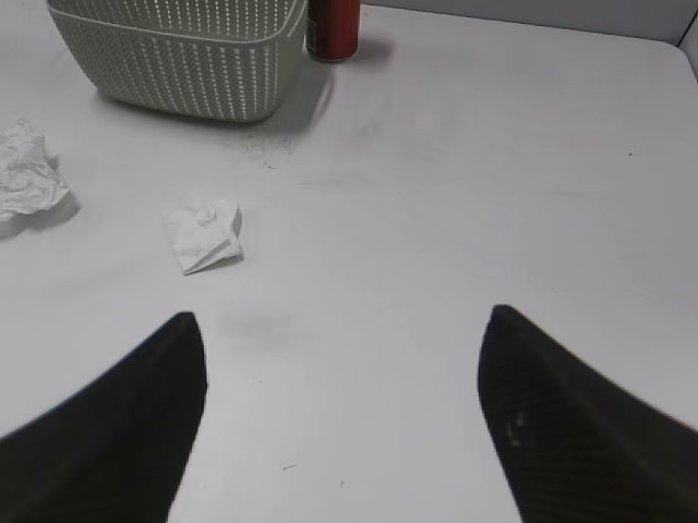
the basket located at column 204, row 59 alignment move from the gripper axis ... 10.1cm to the left; 3.0cm up
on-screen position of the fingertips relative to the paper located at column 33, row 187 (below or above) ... below
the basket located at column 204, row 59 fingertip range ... 35.0cm
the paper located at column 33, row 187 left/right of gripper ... left
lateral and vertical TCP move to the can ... 0.3cm to the left; 5.6cm up
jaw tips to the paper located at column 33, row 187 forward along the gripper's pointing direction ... 29.4cm
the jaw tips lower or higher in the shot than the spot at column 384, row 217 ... lower
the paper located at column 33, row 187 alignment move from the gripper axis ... 23.0cm to the left; 5.8cm down
